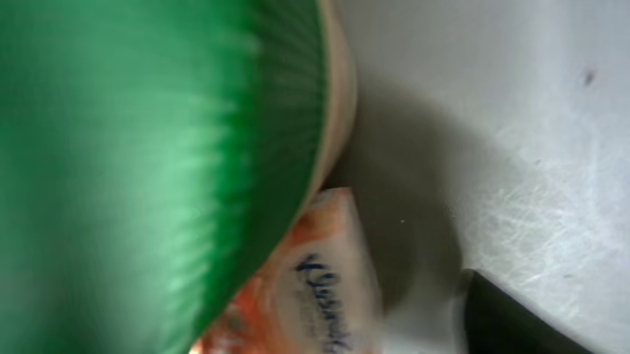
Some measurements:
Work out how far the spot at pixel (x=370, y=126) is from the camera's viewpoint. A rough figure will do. 10cm
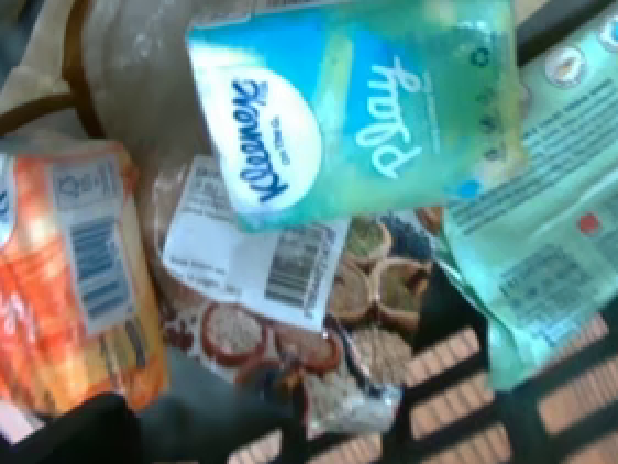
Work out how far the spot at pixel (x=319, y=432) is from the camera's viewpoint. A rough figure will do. 23cm
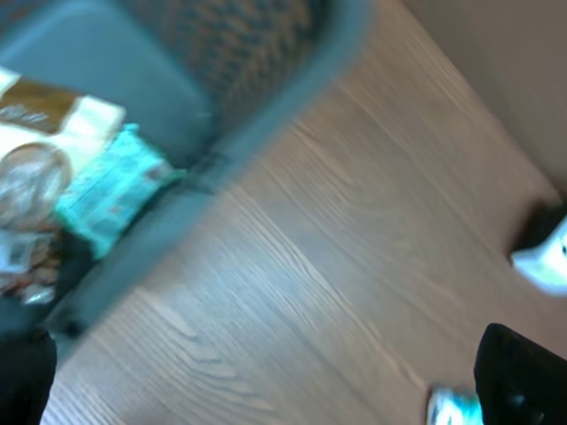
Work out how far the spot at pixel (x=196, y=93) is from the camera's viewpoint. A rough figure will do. 44cm
